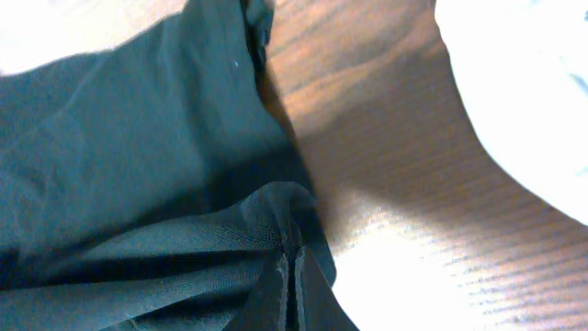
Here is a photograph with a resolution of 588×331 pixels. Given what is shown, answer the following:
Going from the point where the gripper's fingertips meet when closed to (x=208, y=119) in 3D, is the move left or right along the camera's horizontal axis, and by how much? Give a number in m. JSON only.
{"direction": "left", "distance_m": 0.056}

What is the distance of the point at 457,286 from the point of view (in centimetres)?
14.5

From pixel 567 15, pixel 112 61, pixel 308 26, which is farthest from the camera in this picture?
pixel 112 61

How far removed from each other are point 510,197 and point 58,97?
337mm

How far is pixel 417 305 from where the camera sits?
0.15 metres

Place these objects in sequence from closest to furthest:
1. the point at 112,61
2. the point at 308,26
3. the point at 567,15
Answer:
the point at 567,15 < the point at 308,26 < the point at 112,61

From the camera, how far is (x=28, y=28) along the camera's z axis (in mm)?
316

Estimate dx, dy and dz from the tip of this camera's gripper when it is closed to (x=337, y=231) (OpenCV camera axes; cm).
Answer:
(2.7, 0.3, 7.5)

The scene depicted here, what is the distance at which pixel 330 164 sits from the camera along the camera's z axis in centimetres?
17.5

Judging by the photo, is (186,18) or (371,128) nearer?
(371,128)

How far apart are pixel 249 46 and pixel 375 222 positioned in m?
0.13

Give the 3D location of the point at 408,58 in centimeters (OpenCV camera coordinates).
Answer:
(6.4, -5.7, 16.1)

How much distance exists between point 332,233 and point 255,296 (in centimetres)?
11.2

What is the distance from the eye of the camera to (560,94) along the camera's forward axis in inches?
4.92

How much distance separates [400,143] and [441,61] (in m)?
0.05

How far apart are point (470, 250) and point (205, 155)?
0.536 feet

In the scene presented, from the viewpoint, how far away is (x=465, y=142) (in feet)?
0.48

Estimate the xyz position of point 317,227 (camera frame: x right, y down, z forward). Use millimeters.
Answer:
(15, 37, 173)

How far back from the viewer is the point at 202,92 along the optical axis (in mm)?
202

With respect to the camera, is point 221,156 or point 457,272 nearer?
point 457,272

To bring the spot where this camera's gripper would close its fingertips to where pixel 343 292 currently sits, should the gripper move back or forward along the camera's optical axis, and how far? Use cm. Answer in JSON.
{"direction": "forward", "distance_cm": 7.1}

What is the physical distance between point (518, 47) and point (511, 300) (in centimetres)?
11.5

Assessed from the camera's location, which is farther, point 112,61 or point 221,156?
point 112,61

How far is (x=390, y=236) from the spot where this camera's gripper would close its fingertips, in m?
0.08

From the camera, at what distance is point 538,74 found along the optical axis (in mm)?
129

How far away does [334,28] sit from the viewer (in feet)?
0.59

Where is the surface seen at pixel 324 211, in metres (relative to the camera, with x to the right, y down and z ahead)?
(0.019, 0.027, 0.174)
